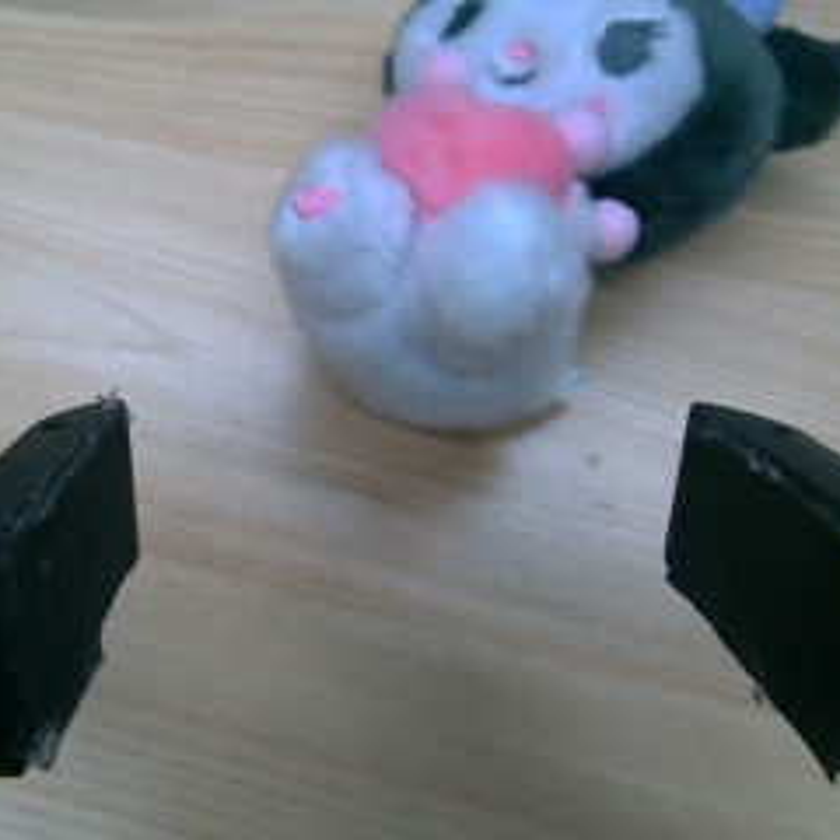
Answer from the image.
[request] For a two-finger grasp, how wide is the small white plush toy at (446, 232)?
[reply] around 5 centimetres
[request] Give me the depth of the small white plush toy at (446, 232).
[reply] around 11 centimetres
